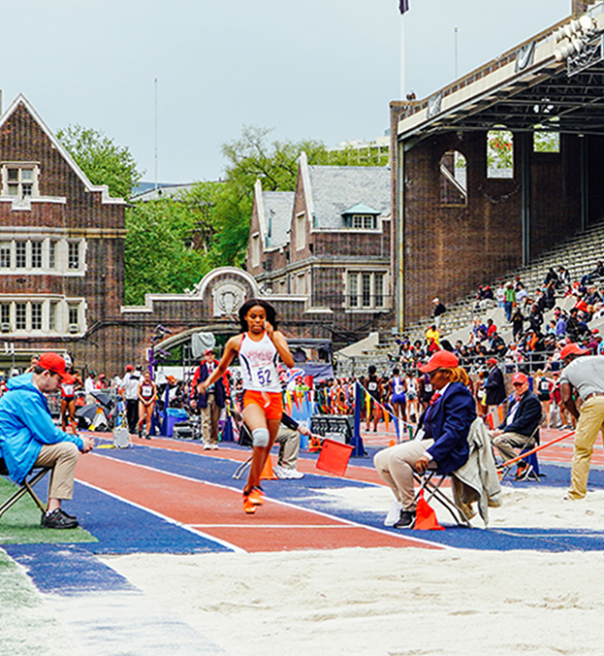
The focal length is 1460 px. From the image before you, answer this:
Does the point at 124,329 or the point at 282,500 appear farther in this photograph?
the point at 124,329

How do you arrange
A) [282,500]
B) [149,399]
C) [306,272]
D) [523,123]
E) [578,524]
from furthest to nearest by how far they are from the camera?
[306,272] → [523,123] → [149,399] → [282,500] → [578,524]

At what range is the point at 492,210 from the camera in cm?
6442

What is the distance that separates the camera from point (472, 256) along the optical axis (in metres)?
64.4

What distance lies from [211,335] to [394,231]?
1005 centimetres

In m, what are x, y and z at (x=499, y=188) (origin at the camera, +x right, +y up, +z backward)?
(8.76, 6.16, -64.50)

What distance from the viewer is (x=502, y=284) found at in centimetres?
6038

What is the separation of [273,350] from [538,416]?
7578 mm

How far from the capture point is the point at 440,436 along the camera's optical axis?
12341mm

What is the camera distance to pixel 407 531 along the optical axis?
1226 centimetres

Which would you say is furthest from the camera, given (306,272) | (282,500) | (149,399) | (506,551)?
(306,272)

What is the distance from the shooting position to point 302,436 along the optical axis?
102 ft

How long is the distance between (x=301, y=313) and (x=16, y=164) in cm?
1509

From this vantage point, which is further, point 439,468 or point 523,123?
point 523,123

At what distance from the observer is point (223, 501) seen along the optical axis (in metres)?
15.9

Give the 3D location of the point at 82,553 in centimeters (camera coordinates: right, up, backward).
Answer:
(-156, -160, -1042)

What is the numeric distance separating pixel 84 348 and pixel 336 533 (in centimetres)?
5642

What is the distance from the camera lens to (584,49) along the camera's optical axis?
1714 inches

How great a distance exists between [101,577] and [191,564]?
837 mm

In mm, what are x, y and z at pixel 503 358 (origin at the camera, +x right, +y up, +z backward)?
(6375, -963, -45892)

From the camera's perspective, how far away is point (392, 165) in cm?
6489

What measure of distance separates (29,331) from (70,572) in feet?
195

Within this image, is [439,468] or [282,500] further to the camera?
[282,500]
